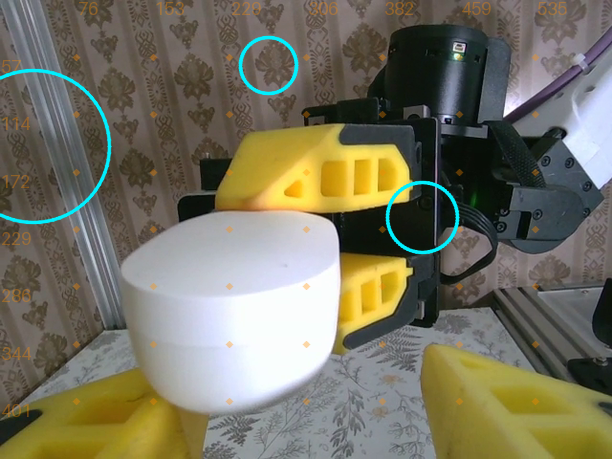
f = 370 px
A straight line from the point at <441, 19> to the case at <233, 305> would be 63.4cm long.
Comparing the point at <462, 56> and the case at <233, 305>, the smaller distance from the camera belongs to the case at <233, 305>.
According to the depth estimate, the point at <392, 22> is 56.1cm from the camera.
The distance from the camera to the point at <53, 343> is 61.6cm.
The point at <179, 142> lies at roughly 65.0cm from the camera.
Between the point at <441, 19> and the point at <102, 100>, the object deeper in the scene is the point at <102, 100>.
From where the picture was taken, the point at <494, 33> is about 55.1cm away.
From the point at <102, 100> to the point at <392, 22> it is 50.2cm.
